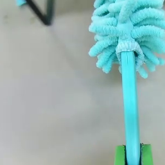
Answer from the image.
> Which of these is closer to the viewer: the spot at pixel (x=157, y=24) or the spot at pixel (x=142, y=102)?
spot at pixel (x=157, y=24)
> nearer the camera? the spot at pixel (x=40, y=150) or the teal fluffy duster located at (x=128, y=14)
teal fluffy duster located at (x=128, y=14)
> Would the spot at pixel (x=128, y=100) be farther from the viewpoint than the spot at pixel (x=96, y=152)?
no
